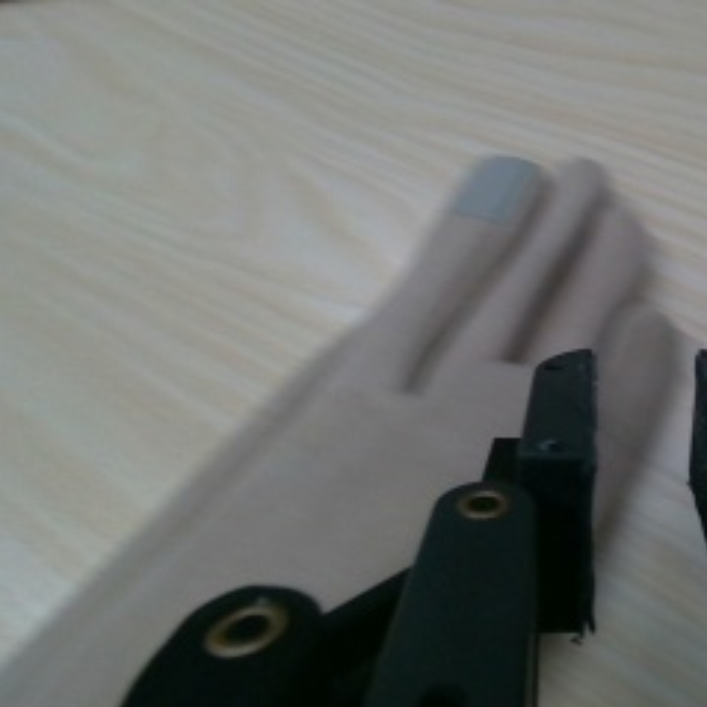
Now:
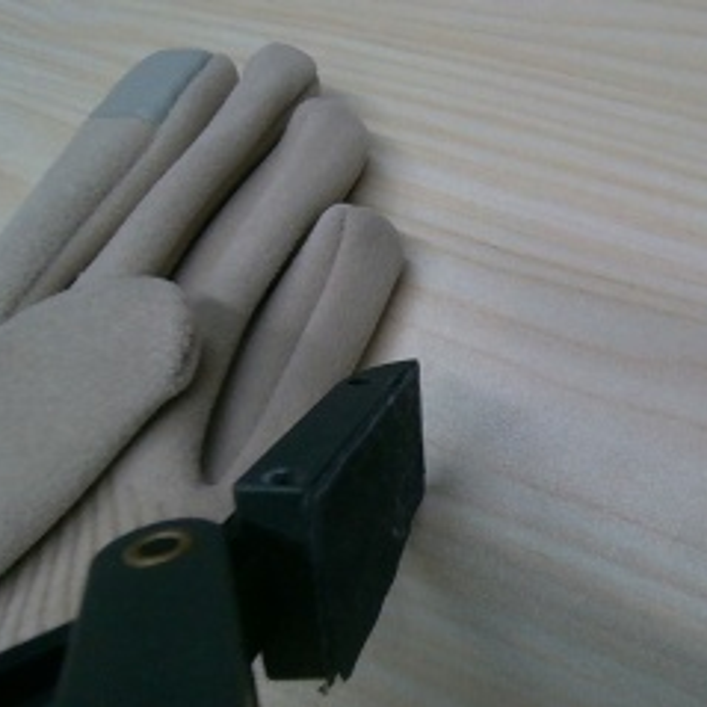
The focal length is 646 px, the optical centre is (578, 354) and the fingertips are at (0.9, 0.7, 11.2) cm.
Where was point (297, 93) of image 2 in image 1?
[596, 201]
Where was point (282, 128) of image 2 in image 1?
[587, 233]
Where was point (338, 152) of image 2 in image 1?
[630, 257]
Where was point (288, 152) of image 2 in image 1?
[593, 255]
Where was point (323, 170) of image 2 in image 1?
[621, 273]
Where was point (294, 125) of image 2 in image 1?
[597, 232]
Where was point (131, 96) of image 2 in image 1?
[477, 198]
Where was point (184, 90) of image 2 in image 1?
[514, 194]
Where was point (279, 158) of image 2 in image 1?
[589, 261]
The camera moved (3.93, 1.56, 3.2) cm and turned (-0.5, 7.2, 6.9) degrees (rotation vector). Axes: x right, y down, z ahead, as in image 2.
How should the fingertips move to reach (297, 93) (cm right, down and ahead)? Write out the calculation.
In image 1: (596, 201)
Lens distortion: small
Without the rotation = (596, 201) rotated by (0.5, -7.2, -6.9) degrees = (496, 198)
Parallax in x = 496 - 297 = 199 px
Pixels from centre = 496 - 578 = -82 px
Depth = (focal length · move right - pixels from centre · move ahead) / parallax = (646 · 3.93 - (-82) · 3.2) / 199 = (2538.78 - (-262.4)) / 199 = 2801.18 / 199 = 14.1 cm
Right of the camera = (x - centre x) · depth / focal length = (297 - 578) · 14.1 / 646 = -6.1 cm
Down from the camera = (y - centre y) · depth / focal length = (93 - 354) · 14.1 / 646 = -5.7 cm
From the fingertips = (right, down, depth) - fingertips = (-6.1, -5.7, 14.1) - (0.9, 0.7, 11.2) = (-7.0, -6.4, 2.9) cm
Between the fingers? no
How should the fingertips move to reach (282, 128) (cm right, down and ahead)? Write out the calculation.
In image 1: (587, 233)
Lens distortion: small
Without the rotation = (587, 233) rotated by (0.5, -7.2, -6.9) degrees = (491, 231)
Parallax in x = 491 - 282 = 209 px
Pixels from centre = 491 - 578 = -87 px
Depth = (focal length · move right - pixels from centre · move ahead) / parallax = (646 · 3.93 - (-87) · 3.2) / 209 = (2538.78 - (-278.4)) / 209 = 2817.18 / 209 = 13.5 cm
Right of the camera = (x - centre x) · depth / focal length = (282 - 578) · 13.5 / 646 = -6.2 cm
Down from the camera = (y - centre y) · depth / focal length = (128 - 354) · 13.5 / 646 = -4.7 cm
From the fingertips = (right, down, depth) - fingertips = (-6.2, -4.7, 13.5) - (0.9, 0.7, 11.2) = (-7.1, -5.4, 2.3) cm
Between the fingers? no
